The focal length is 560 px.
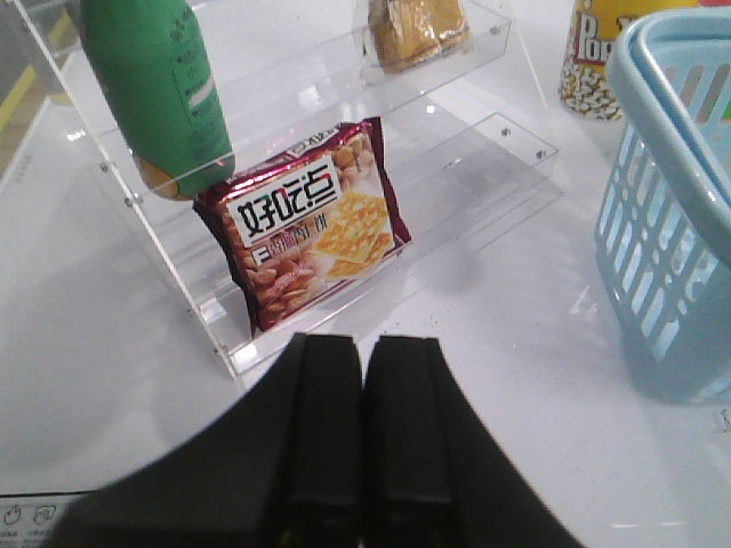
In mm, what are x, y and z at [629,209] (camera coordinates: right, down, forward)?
(183, -27, 391)

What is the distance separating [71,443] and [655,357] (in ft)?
1.316

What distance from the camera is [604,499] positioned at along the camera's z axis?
1.157 feet

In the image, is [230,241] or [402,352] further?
[230,241]

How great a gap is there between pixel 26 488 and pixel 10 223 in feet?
0.853

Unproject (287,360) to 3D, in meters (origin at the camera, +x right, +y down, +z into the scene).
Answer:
(-0.014, 0.020, 0.102)

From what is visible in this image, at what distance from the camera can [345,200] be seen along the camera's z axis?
0.403m

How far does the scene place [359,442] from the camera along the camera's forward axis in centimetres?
8.3

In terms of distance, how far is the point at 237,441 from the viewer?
0.257ft

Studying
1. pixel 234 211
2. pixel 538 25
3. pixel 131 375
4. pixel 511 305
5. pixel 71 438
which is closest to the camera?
pixel 234 211

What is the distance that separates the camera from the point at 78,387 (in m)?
0.412

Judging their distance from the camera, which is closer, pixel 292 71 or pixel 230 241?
pixel 230 241

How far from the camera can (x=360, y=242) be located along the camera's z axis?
1.409 ft

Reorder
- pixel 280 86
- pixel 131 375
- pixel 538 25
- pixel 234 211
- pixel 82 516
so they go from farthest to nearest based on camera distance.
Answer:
pixel 538 25 → pixel 280 86 → pixel 131 375 → pixel 234 211 → pixel 82 516

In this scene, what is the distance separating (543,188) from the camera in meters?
0.530

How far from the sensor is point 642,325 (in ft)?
1.299

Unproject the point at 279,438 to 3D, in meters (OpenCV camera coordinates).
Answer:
(-0.012, 0.027, 0.079)

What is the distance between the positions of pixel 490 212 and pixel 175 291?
0.285 meters

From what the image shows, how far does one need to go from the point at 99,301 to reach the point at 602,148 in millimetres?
487

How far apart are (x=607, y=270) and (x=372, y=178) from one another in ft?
0.667

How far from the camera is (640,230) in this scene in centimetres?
37.8

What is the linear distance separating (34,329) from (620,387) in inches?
17.53

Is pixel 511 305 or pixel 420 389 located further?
pixel 511 305
